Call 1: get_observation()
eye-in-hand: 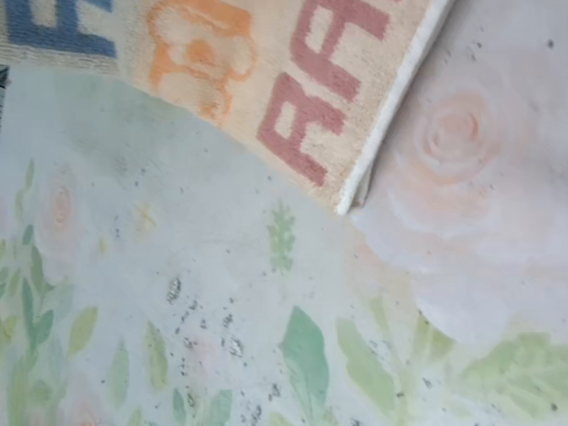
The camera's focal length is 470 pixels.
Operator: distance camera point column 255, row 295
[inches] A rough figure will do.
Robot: approx. 11 inches
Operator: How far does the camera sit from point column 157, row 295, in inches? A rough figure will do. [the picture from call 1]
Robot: approx. 14 inches
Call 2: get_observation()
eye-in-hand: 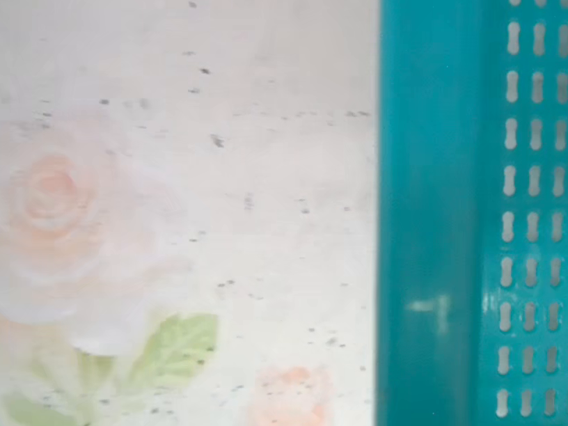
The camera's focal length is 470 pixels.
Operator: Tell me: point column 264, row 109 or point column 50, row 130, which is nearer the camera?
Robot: point column 264, row 109
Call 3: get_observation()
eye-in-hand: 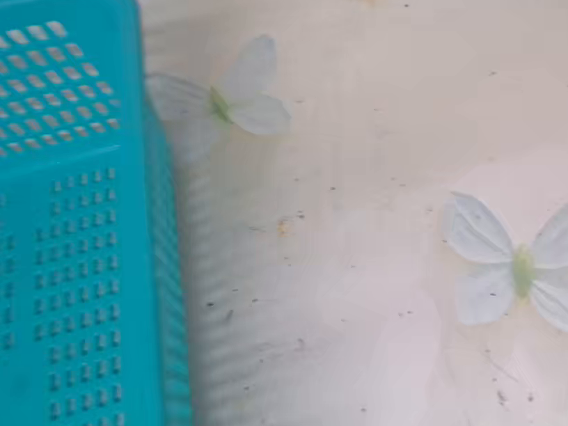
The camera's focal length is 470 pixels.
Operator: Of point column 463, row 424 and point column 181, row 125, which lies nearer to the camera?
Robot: point column 463, row 424
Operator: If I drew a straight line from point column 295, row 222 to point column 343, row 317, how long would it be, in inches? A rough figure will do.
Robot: approx. 3 inches
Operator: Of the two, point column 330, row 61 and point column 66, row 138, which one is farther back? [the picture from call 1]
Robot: point column 66, row 138
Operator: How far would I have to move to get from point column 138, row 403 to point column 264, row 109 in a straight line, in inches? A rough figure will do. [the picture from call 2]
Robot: approx. 6 inches
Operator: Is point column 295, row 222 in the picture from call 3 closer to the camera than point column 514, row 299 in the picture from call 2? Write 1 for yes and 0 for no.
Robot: 0
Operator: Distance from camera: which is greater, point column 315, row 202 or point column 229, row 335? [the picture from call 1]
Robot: point column 229, row 335
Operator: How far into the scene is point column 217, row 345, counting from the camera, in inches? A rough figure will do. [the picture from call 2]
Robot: approx. 9 inches
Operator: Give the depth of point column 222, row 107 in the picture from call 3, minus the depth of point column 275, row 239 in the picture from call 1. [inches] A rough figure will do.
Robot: 4 inches
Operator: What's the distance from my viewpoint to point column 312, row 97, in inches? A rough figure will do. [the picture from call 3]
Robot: approx. 14 inches
